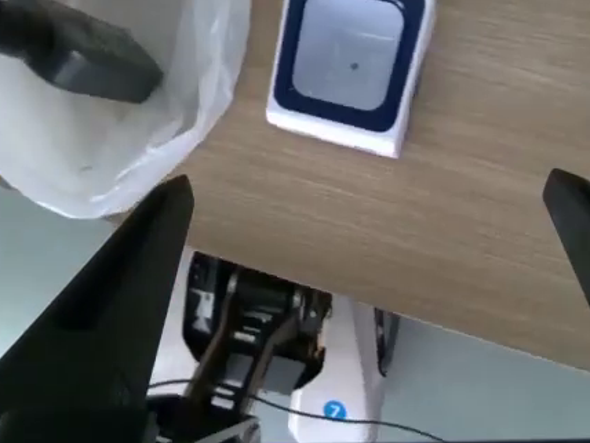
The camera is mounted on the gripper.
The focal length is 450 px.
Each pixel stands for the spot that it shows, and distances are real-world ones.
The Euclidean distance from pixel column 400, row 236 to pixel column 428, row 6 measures 16 cm.
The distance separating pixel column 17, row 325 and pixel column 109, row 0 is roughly 140 cm.
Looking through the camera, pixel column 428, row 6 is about 27 cm away.
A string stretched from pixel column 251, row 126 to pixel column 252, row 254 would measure 10 cm.
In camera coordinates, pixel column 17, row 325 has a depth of 148 cm.
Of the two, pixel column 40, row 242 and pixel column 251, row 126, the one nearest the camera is pixel column 251, row 126.
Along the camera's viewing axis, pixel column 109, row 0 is 38 cm out.
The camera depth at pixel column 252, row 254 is 38 cm.
